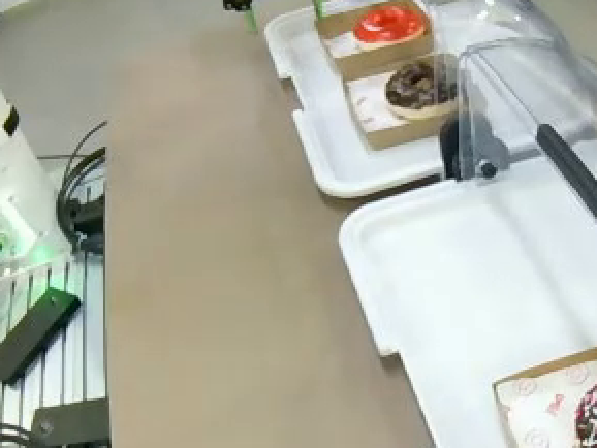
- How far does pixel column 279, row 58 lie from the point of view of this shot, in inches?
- about 38 inches
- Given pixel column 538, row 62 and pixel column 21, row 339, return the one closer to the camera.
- pixel column 538, row 62
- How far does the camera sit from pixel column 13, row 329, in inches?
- about 37 inches
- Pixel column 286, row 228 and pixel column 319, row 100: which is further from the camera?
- pixel column 319, row 100
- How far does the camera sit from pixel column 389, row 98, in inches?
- about 33 inches
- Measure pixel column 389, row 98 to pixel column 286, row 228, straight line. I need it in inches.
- about 8 inches
